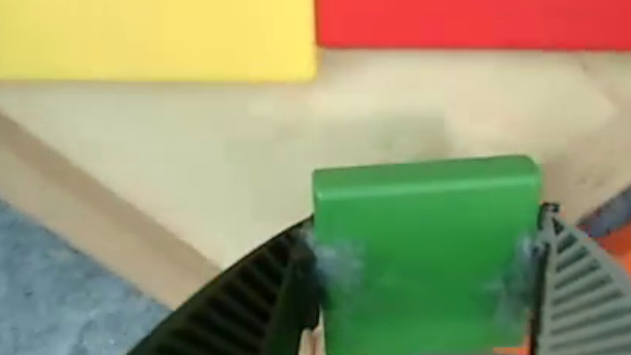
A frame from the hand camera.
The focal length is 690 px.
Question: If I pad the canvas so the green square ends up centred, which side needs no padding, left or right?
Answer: Left.

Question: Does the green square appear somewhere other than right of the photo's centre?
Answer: No.

